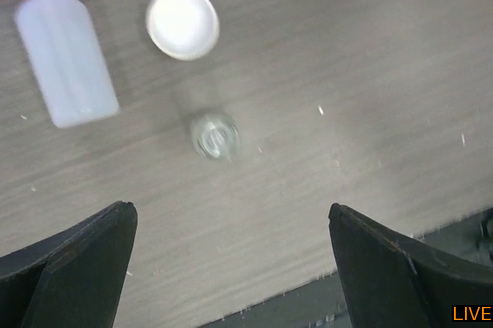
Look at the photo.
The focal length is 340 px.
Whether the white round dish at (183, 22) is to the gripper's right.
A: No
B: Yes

A

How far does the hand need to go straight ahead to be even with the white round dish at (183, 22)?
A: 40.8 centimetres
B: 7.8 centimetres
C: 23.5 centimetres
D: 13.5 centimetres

C

